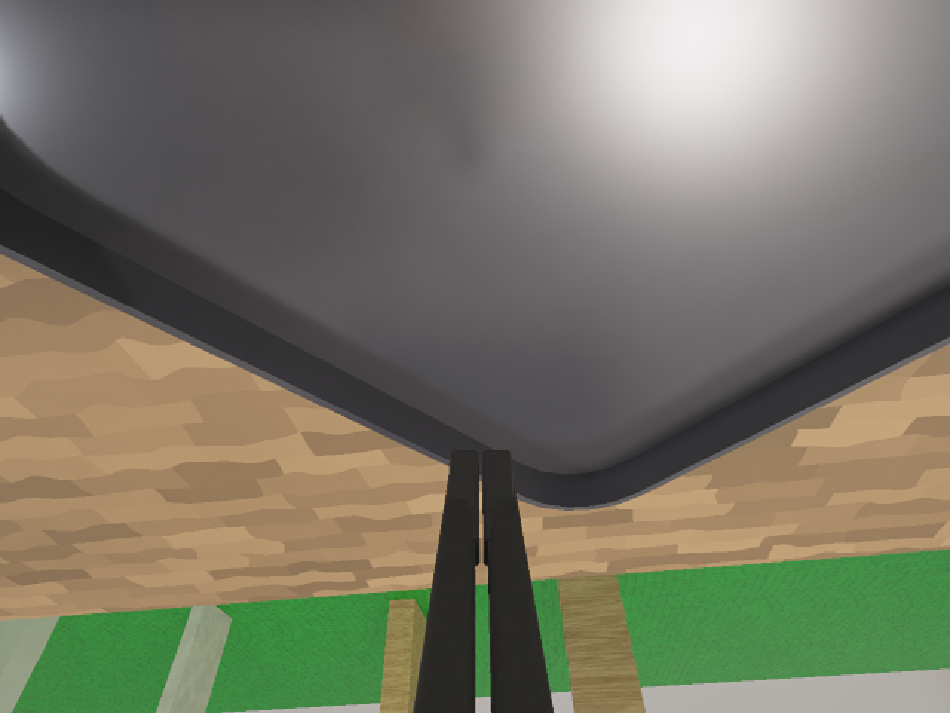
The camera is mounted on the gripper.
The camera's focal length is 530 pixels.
Relative to the camera, the tray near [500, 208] sits at a depth of 170 mm.
The off-center distance of point [698, 235] from the gripper centerline is 74 mm to the right.
With respect to the fingers, point [273, 563] is located on the left.
The approach depth from the fingertips to point [698, 235] is about 84 mm.
The gap between the jaw tips and point [765, 290] is about 137 mm.
Along where the gripper points, the separation between its tips and point [273, 563] is 91 mm.
Seen from the wrist camera, the tray is offset from the fingertips by 7 mm to the right.
